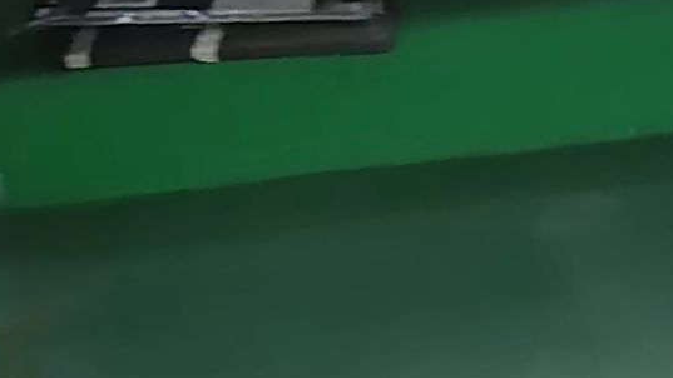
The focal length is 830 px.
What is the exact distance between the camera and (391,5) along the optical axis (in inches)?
23.23

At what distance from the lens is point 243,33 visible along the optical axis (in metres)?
0.567

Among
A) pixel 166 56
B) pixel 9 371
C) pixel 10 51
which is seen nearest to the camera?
pixel 9 371

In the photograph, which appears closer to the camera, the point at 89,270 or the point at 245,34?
the point at 89,270

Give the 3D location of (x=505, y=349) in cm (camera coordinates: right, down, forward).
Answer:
(8.7, 8.3, 43.5)

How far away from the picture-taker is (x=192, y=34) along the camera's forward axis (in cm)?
56.7

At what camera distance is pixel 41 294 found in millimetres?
437

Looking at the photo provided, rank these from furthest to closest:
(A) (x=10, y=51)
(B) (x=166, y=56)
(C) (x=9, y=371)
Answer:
1. (A) (x=10, y=51)
2. (B) (x=166, y=56)
3. (C) (x=9, y=371)

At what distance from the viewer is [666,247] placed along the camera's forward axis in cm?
44.5

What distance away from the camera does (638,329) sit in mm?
431

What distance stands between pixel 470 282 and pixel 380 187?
0.072 meters

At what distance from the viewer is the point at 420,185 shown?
0.469 metres

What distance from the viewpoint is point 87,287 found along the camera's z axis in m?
0.434

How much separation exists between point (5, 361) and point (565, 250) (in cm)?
30.1

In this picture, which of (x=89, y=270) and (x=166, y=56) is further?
(x=166, y=56)

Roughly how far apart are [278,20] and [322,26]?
3.1cm

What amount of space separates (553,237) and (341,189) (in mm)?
118

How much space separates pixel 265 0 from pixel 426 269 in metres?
0.237

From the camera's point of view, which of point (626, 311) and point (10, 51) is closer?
point (626, 311)

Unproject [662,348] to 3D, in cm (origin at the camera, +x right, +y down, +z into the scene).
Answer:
(16.2, 7.9, 42.4)

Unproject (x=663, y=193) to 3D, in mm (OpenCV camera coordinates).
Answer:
(175, 2, 455)

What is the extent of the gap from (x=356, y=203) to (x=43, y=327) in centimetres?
18.1

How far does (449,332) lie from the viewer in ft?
1.446
